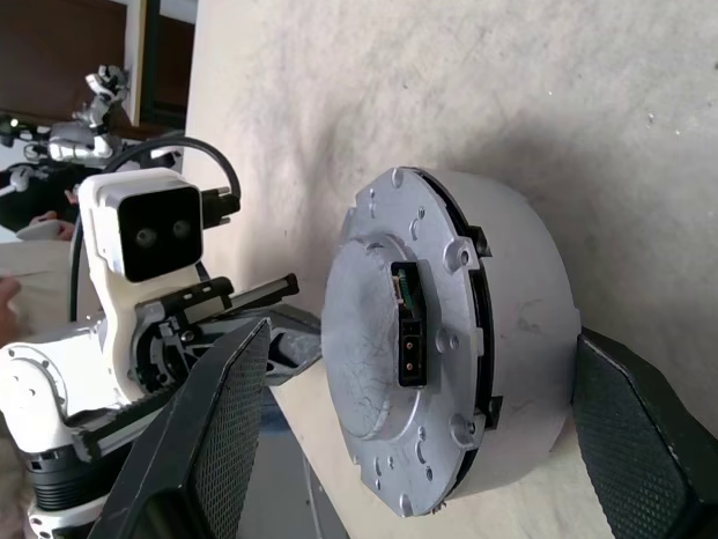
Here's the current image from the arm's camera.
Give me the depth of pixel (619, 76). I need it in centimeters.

It's roughly 10.1 centimeters from the lens.

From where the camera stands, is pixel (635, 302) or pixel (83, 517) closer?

Closer: pixel (635, 302)

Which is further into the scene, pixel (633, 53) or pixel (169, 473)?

I'd go with pixel (633, 53).

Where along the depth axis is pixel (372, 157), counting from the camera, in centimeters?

Pixel (372, 157) sits about 19.5 centimeters away.

